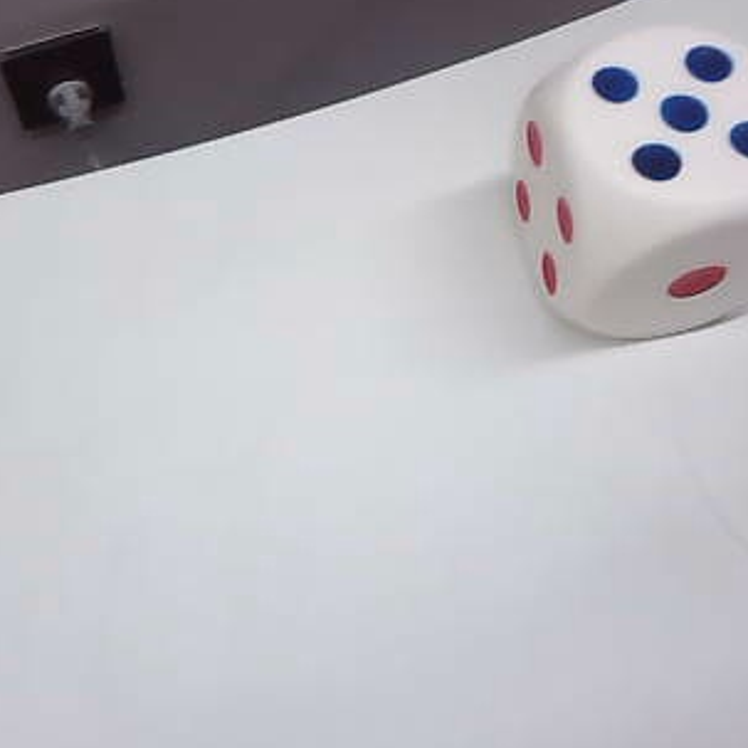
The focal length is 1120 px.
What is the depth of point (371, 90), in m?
1.07
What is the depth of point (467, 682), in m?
0.37
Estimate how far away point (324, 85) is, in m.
1.05
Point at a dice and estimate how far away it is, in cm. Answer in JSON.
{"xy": [667, 174], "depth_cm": 35.9}
